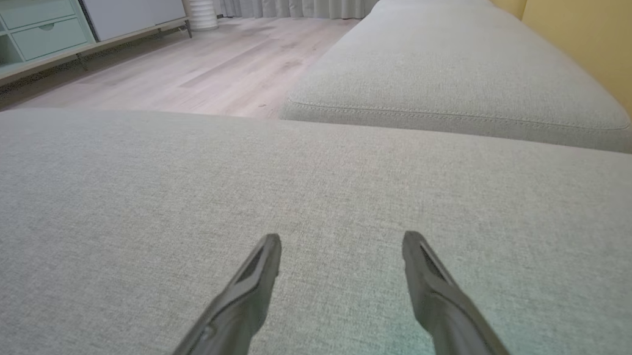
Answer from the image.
(1) What's the depth to the spot at pixel <257, 196>? Answer in centimeters. Digits only.
Solution: 20.2
(2) Of the two, the spot at pixel <152, 351> and the spot at pixel <525, 169>, which one is farther back?
Solution: spot at pixel <525, 169>
(3) Which of these two is further from the camera: the spot at pixel <348, 218>, the spot at pixel <504, 107>?
Solution: spot at pixel <504, 107>
(4) whats closer to the camera the spot at pixel <82, 316> or the spot at pixel <76, 158>
Solution: spot at pixel <82, 316>
(5) Say how far the spot at pixel <152, 351> is from the spot at pixel <348, 218>. Answer in centimeters. Digits only.
Solution: 11.6
